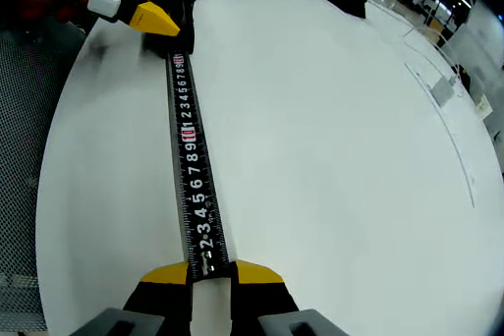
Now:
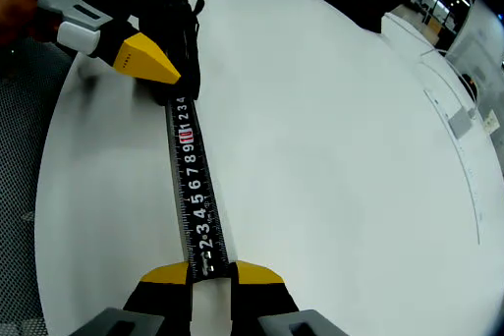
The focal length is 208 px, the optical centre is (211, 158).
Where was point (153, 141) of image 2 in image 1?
[153, 86]
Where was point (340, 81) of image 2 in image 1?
[317, 49]
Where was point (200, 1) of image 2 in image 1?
out of view
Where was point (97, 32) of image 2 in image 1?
[118, 0]
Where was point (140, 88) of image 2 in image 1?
[146, 52]
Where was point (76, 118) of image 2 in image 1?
[89, 76]
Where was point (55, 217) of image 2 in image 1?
[62, 148]
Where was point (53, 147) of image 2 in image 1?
[67, 98]
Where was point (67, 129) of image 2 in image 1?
[80, 84]
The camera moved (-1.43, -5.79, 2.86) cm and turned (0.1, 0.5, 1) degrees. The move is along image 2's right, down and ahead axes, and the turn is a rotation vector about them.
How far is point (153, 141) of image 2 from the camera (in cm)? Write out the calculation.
In image 1: (153, 86)
Lens distortion: too large to triangulate
Estimated depth ≈ 16.8 cm
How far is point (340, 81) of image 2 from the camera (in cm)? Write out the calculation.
In image 1: (317, 49)
Lens distortion: too large to triangulate
Estimated depth ≈ 20.0 cm
